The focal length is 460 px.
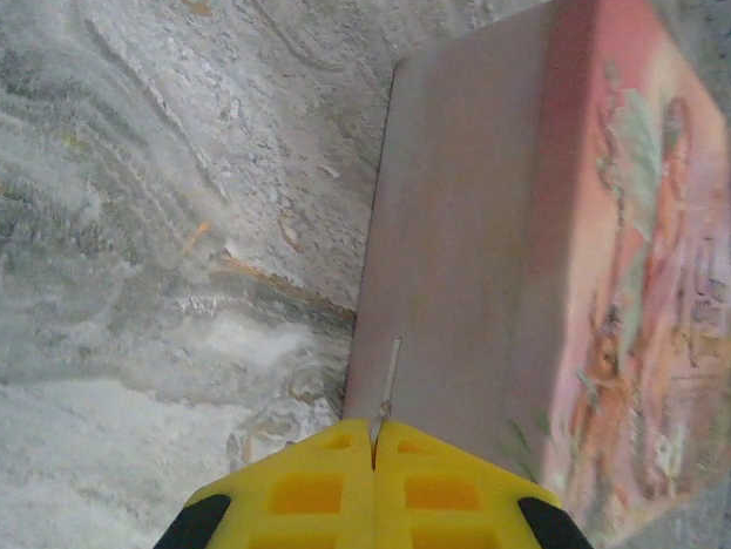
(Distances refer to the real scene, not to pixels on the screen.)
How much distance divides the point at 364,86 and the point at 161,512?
0.165 m

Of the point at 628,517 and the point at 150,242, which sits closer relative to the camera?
the point at 150,242

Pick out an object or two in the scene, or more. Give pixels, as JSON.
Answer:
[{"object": "thin pale metal key", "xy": [390, 379]}]

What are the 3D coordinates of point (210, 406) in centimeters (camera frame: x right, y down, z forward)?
(-5.0, 4.3, 14.9)

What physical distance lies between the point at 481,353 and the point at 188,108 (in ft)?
0.374

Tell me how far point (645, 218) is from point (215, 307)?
0.145 meters

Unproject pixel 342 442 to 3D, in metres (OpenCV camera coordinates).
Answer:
(-0.004, 0.030, 0.081)

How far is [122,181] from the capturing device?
0.420 ft

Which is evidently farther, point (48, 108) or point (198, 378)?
point (198, 378)

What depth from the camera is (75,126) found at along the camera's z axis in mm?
120

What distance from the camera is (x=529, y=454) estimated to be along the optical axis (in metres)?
0.121

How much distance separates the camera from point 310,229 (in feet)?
0.555

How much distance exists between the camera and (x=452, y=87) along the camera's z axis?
0.161 meters

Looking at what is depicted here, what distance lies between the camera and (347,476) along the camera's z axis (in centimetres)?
6.9

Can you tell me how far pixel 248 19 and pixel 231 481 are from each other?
0.459ft

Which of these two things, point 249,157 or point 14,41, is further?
point 249,157

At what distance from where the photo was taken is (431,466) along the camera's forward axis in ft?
0.235

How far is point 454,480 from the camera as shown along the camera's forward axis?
0.070 metres
